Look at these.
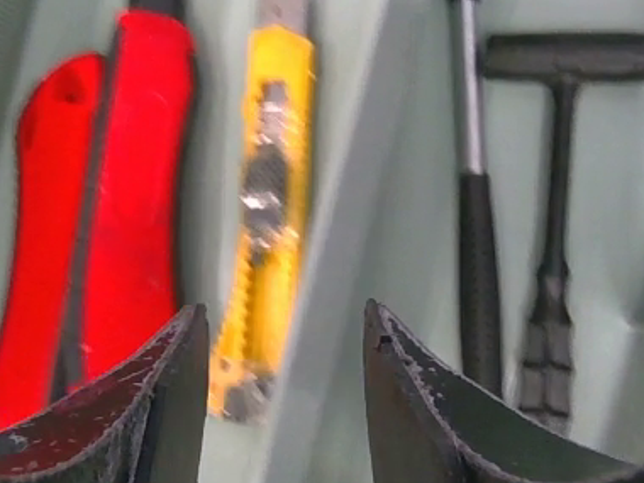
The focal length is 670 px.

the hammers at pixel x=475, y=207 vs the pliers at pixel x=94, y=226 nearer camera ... the pliers
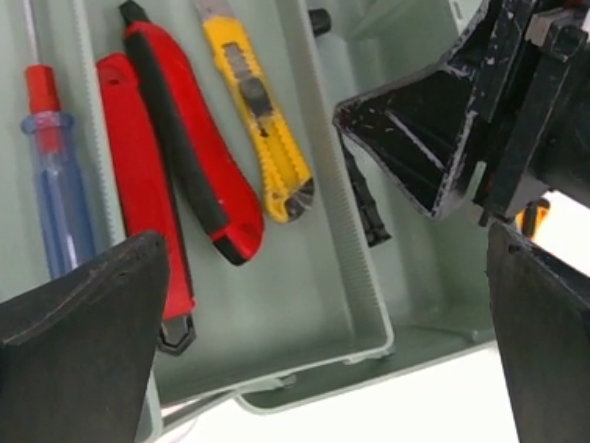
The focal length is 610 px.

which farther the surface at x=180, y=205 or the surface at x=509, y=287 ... the surface at x=180, y=205
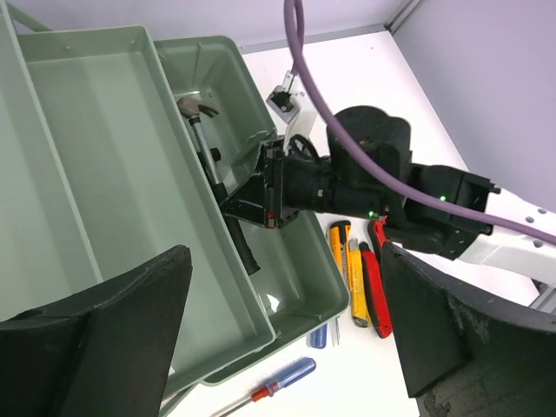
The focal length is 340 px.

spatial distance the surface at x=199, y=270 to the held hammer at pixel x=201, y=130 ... 24.9 cm
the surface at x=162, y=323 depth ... 11.5 cm
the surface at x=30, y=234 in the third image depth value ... 26.2 cm
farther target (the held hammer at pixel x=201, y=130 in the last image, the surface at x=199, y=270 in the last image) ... the held hammer at pixel x=201, y=130 in the last image
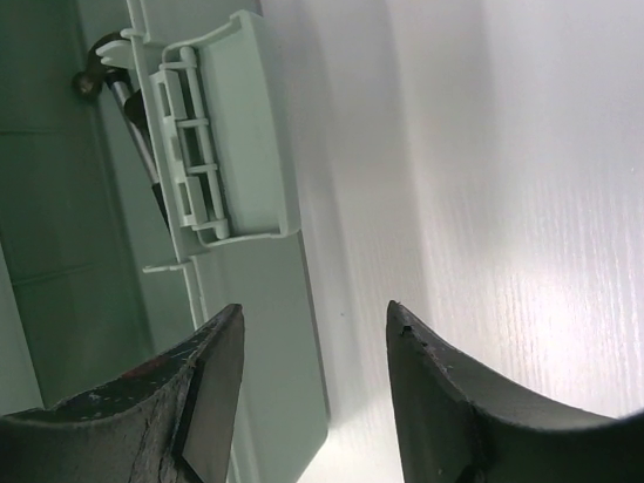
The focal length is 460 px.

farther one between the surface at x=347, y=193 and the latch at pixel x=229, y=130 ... the surface at x=347, y=193
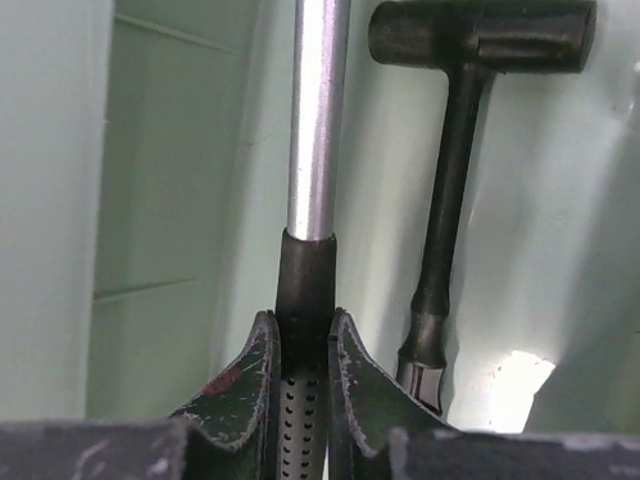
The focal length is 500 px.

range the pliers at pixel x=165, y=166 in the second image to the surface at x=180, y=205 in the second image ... 2.4 cm
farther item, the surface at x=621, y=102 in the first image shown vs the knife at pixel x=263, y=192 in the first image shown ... the surface at x=621, y=102 in the first image shown
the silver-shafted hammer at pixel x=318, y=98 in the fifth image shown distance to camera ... 11.0 cm
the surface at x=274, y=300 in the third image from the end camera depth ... 51.4 cm
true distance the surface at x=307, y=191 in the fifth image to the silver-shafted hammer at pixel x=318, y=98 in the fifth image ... 2.1 cm
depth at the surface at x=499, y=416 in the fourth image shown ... 6.4 cm
